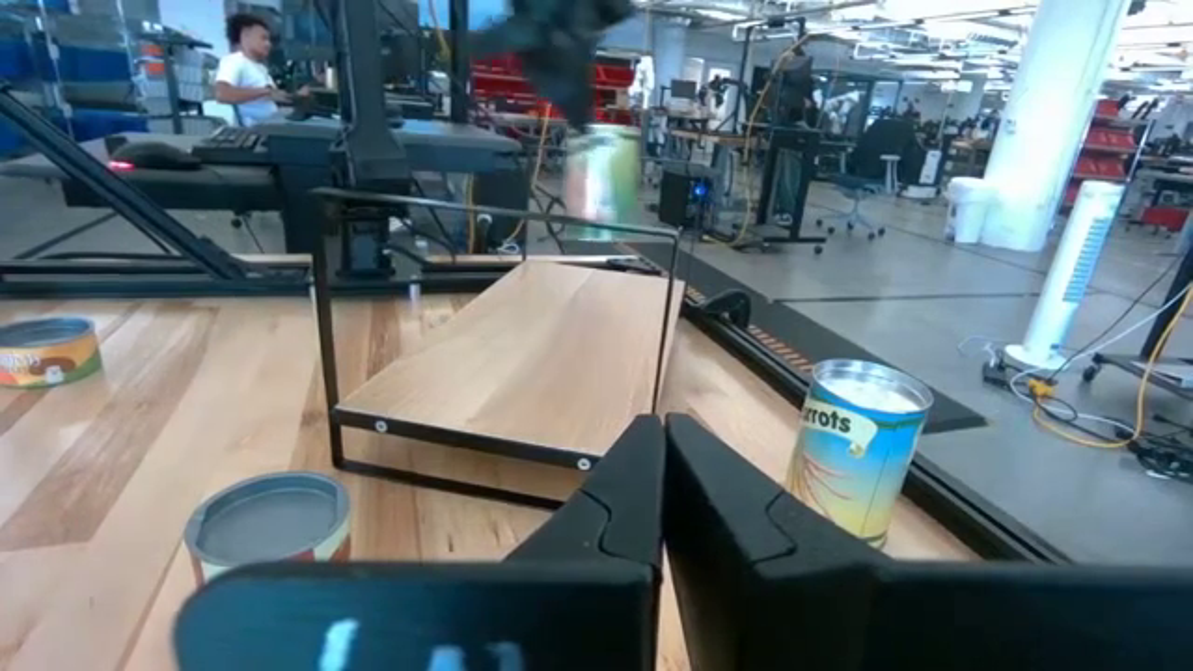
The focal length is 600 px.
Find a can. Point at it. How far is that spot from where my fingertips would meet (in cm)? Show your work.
Where the fingertips would meet: pixel (664, 440), depth: about 10.9 cm
Can: pixel (867, 403), depth: about 33.2 cm
Ahead = object depth - fingertip depth = 33.2 - 10.9 = 22.3 cm
Right of the fingertips: about 13.4 cm
Down from the fingertips: about 1.7 cm
Straight-line distance = sqrt(ahead^2 + right^2 + down^2) = sqrt(22.3^2 + 13.4^2 + 1.7^2) = 26.1 cm
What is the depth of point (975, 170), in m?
4.60
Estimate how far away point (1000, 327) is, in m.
3.43
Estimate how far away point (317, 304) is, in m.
0.36
